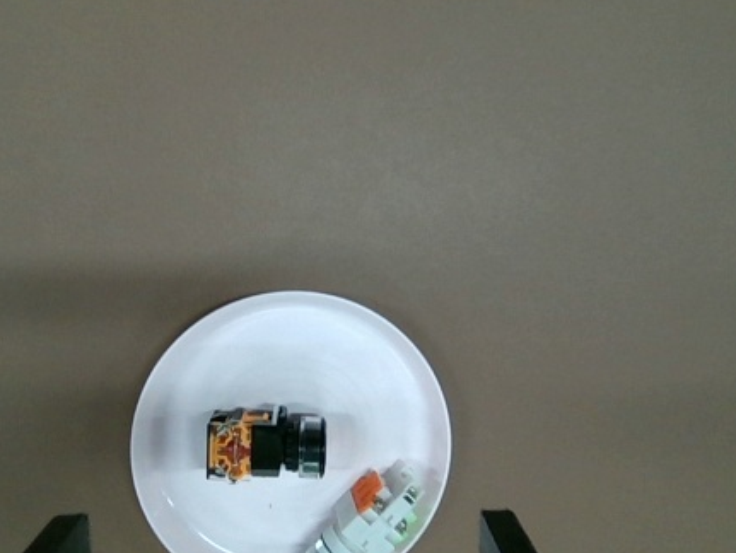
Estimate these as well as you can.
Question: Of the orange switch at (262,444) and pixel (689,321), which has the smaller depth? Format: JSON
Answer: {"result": "orange switch at (262,444)"}

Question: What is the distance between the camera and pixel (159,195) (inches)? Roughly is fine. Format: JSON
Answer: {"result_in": 15}

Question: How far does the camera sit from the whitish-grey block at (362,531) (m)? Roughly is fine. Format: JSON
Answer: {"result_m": 0.37}

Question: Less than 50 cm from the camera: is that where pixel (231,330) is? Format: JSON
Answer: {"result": true}

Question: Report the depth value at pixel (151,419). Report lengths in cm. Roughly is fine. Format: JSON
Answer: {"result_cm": 37}

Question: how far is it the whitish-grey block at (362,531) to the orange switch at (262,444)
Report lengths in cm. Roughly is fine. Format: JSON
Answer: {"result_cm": 8}

